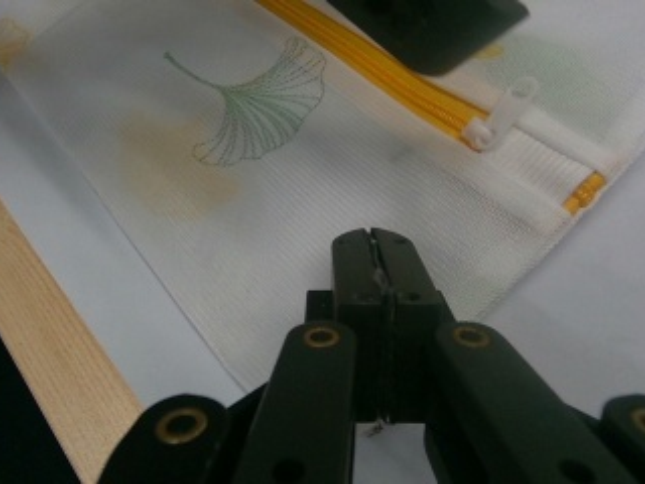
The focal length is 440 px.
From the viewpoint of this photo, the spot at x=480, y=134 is 11.9 centimetres away.
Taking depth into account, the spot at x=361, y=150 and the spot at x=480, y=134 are 3.3 centimetres apart.
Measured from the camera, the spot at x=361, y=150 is 12.8 centimetres away.
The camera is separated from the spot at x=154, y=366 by 12.1 centimetres.
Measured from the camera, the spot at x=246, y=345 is 11.5 centimetres away.
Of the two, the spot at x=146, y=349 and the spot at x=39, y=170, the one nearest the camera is the spot at x=146, y=349.
